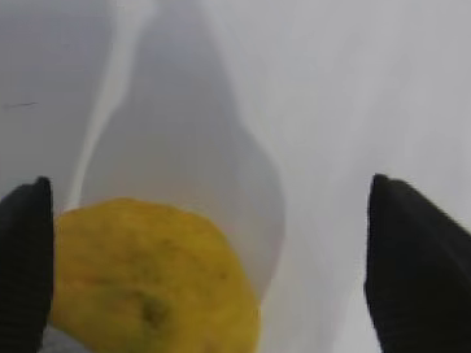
**does the gripper's pointing line pass within 3 cm of the pear at (156, 303)
Reply YES or NO.**
NO.

**Give the along-axis distance from the fingertip plane to the pear at (156, 303). Tell me briefly.**
Something like 3.5 cm.

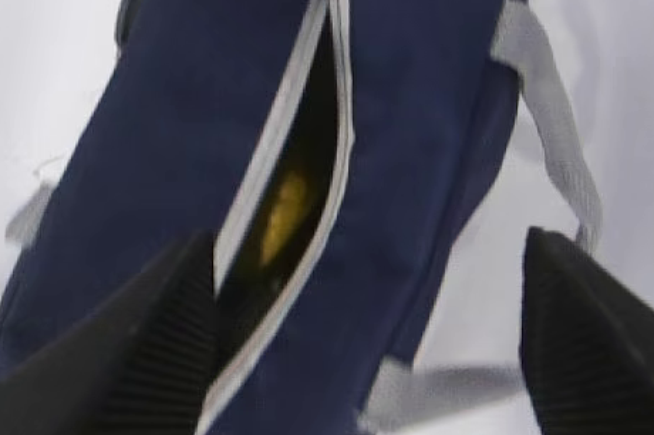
**Give the along-axis distance from the fingertip plane to the bag at (411, 103). Tell me briefly.**
Something like 8.1 cm.

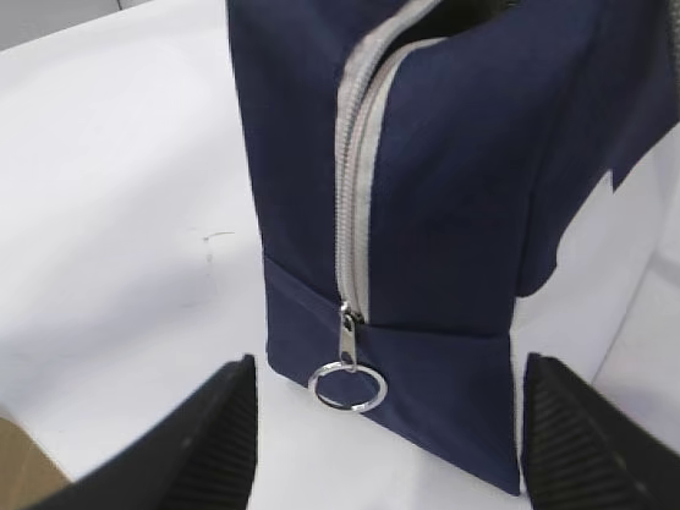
**Give the along-axis distance from the fingertip plane to the lunch bag at (453, 184). Tell me briefly.**
Something like 6.0 cm.

